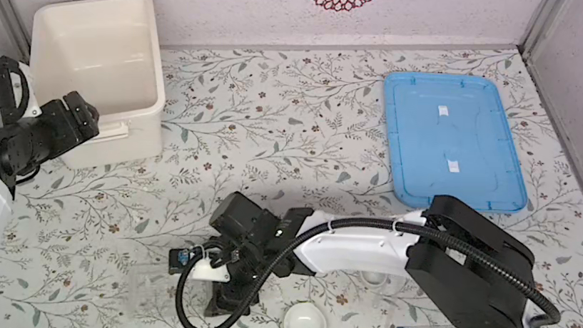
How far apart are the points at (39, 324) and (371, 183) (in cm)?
62.4
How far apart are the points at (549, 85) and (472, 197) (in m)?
0.424
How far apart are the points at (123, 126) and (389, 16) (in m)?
0.664
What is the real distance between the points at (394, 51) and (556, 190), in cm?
44.6
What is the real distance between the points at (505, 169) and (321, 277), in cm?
42.5
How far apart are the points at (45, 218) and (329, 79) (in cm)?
64.6
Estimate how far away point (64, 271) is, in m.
0.903
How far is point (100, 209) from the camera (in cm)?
97.9
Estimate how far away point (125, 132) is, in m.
0.915
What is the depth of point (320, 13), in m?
1.224
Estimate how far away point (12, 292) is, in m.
0.886
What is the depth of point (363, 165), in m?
1.039
